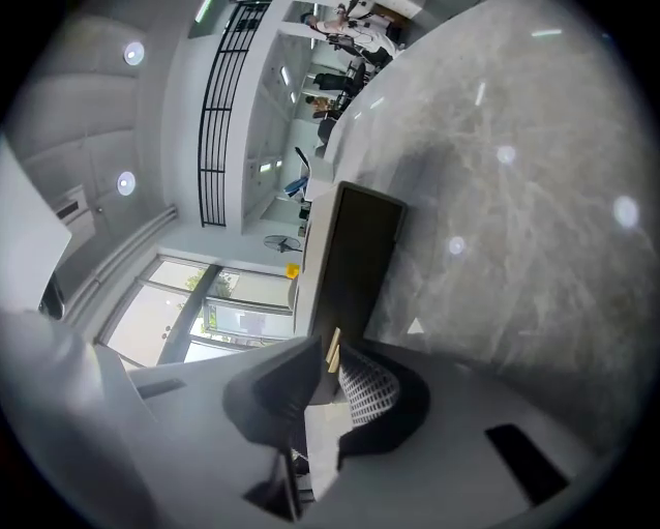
1. Roughly how far is the point at column 197, row 245 from the point at column 233, row 350 in the actual scene?
2.86m
2. The point at column 233, row 350 and the point at column 197, row 245: how much farther off is the second one?
1.13m
3. Give the depth of the point at column 196, row 313 relative to the camera.
2.34m
4. How far off is the point at column 321, row 169 from whoever took this picture?
0.38m
5. Is the camera more than 5m away from the point at column 238, row 225? (yes/no)
no
6. What's the distance to the point at column 244, row 306 from the camera position?
2.85m
7. The point at column 244, row 306 and the point at column 196, row 313: distance?
0.96m
8. Quick one: depth of the point at column 259, row 157?
3.95m
